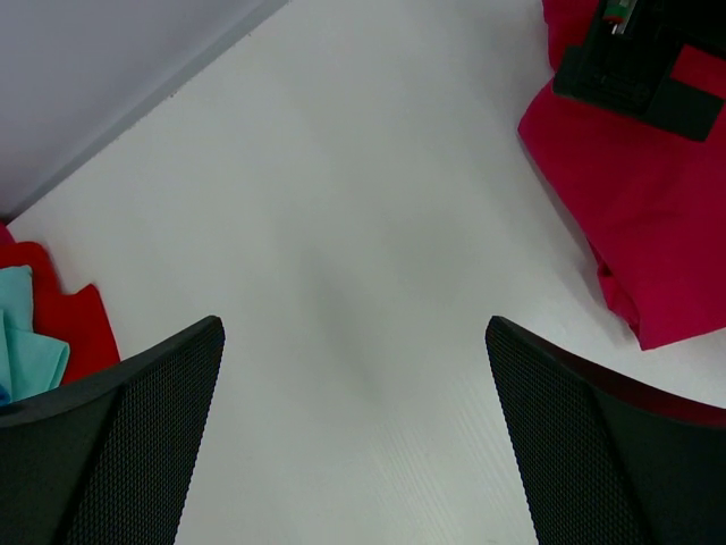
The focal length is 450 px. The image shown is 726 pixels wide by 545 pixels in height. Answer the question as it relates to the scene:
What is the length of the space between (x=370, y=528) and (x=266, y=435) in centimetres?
11.4

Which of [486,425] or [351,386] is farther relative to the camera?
[351,386]

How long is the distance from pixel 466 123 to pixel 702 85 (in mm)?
155

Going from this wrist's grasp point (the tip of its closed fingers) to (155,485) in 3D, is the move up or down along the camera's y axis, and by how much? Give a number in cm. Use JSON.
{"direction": "down", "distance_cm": 3.0}

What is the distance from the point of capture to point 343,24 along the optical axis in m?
0.39

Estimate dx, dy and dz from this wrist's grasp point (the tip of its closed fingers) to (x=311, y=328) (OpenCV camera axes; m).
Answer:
(-0.041, 0.027, 0.229)

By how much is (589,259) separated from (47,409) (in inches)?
13.07

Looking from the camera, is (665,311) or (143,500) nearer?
(143,500)

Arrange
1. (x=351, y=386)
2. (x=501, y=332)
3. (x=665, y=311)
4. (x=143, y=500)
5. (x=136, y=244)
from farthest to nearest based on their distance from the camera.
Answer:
(x=136, y=244), (x=351, y=386), (x=665, y=311), (x=501, y=332), (x=143, y=500)

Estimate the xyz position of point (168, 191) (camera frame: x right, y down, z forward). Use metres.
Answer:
(-0.189, -0.081, 0.427)

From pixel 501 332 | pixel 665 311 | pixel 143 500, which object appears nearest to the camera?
pixel 143 500

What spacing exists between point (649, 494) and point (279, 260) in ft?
1.13

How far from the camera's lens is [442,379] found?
0.35m

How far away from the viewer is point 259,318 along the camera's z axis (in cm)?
39.1

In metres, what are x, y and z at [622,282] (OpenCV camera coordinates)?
(0.173, 0.005, 0.296)

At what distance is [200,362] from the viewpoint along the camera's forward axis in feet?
0.42

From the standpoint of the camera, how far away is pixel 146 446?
9.8cm

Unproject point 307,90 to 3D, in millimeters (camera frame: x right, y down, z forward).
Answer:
(-50, -164, 394)

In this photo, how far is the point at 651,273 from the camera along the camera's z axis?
300 millimetres

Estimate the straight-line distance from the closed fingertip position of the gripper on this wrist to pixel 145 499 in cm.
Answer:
7.6

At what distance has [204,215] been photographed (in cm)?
41.4

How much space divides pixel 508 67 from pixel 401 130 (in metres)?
0.10

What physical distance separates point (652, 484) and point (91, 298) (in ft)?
1.60

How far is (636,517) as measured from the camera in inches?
2.84

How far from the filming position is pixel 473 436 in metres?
0.34

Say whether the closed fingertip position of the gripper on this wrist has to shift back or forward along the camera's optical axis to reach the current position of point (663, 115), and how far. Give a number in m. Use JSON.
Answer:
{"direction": "forward", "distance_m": 0.067}

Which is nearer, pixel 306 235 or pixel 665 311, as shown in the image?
pixel 665 311
